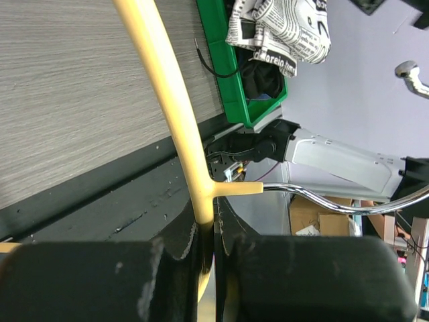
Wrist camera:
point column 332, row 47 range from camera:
0.694 meters.
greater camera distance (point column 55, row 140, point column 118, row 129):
Point column 118, row 129.
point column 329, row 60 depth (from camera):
0.710 meters.
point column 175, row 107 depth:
0.067 meters.
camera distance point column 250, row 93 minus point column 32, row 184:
0.243 meters.
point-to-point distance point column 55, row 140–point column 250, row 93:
0.365 meters.
